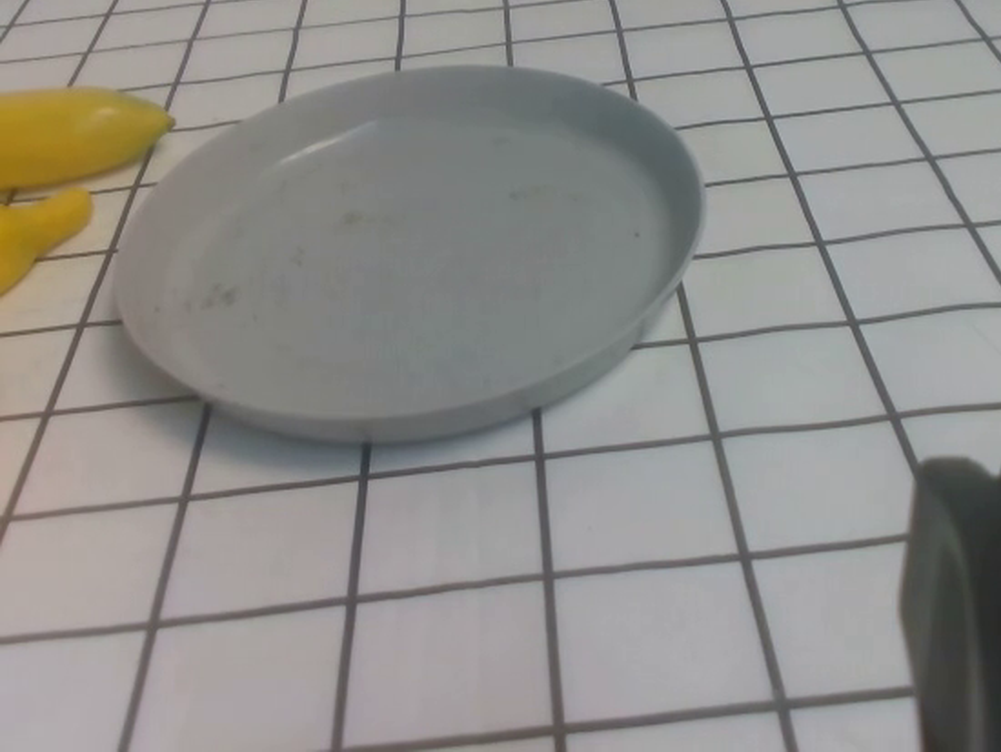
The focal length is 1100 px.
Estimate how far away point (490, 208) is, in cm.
38.3
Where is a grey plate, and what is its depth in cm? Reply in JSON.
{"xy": [412, 244], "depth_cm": 37.1}
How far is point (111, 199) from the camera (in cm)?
41.1
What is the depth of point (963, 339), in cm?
32.3
